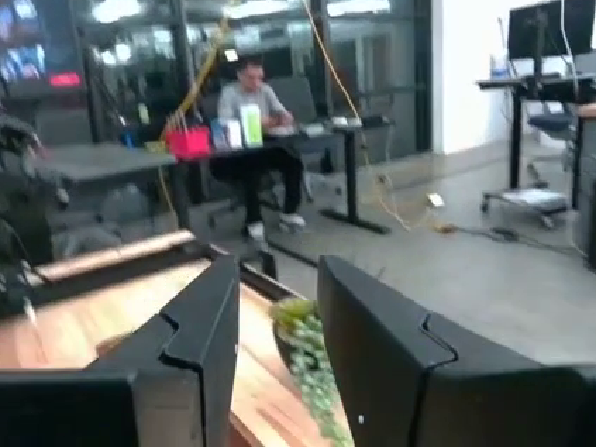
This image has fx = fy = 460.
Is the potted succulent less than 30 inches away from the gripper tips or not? yes
